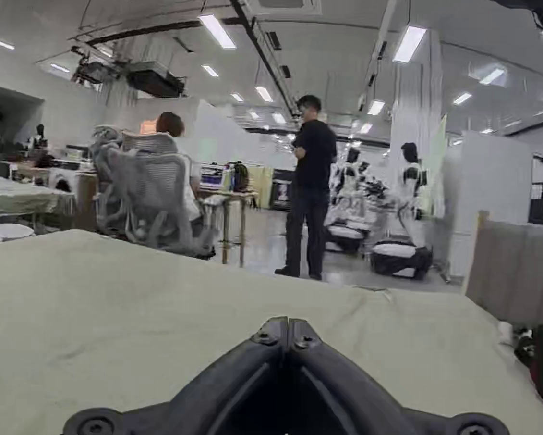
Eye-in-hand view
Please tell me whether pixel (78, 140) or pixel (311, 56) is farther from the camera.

Pixel (311, 56).

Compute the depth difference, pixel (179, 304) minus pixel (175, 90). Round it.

-6.0m.

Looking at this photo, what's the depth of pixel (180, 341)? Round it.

0.5m.

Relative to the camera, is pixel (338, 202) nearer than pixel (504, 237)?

No.

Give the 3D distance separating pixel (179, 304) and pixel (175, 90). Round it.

7.4m.

